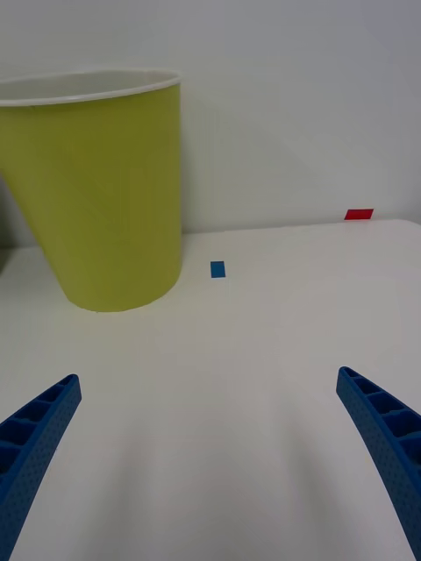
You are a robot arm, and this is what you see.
### What distance is there between point (390, 520) and point (336, 364)? I need it in meters. Roughly is fine. Tell me briefly.
0.13m

### What's the depth to point (284, 525)? I need it in meters. Roughly is fine. Tell me briefly.
About 0.23m.

### Estimate the camera's range to point (86, 91). I need it in meters. Roughly is fine. Tell me briefly.
It's about 0.41m away.

### Range to point (288, 111)? I need it in meters. Roughly is fine. Tell me briefly.
Maybe 0.45m.

### Let me know the depth of point (364, 33). I need it in meters. Roughly is fine. Tell me briefly.
Roughly 0.40m from the viewpoint.

